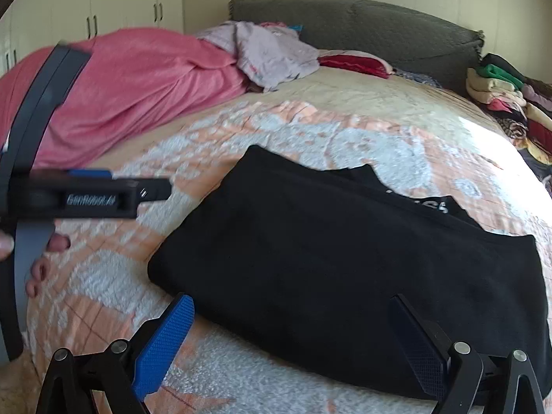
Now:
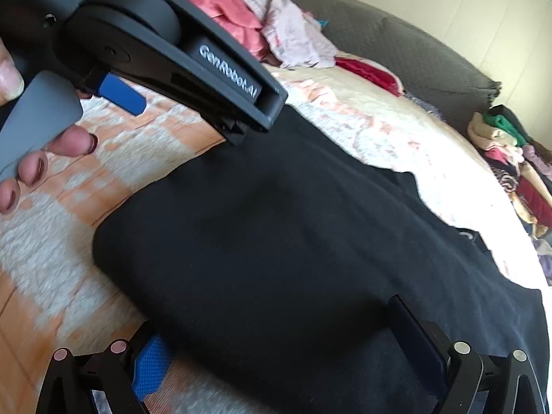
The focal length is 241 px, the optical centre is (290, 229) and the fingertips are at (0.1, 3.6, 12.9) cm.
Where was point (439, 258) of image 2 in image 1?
[391, 231]
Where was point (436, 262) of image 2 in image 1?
[389, 235]
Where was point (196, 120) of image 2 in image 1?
[196, 174]
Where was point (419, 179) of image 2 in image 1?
[391, 163]
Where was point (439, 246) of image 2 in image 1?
[393, 221]
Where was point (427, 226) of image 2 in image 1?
[382, 207]
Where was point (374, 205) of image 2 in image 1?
[321, 204]
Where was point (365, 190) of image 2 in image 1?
[315, 194]
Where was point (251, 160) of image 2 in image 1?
[227, 200]
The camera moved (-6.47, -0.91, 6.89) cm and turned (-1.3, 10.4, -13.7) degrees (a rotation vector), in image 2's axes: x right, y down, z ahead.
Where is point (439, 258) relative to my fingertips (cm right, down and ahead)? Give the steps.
In image 1: (391, 231)
Lens distortion: too large to triangulate
Estimated depth ≈ 14.4 cm
Right of the camera ≈ 10.3 cm
Down from the camera ≈ 2.0 cm
From the fingertips = (right, down, depth) - fingertips = (10.3, 2.0, 14.4) - (0.1, 3.6, 12.9) = (10.2, -1.6, 1.5) cm
Would the fingertips close on that exact spot? no
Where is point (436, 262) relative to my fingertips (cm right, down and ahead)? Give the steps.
In image 1: (389, 235)
Lens distortion: too large to triangulate
Estimated depth ≈ 14.0 cm
Right of the camera ≈ 9.8 cm
Down from the camera ≈ 2.2 cm
From the fingertips = (right, down, depth) - fingertips = (9.8, 2.2, 14.0) - (0.1, 3.6, 12.9) = (9.7, -1.4, 1.1) cm
Would the fingertips close on that exact spot? no
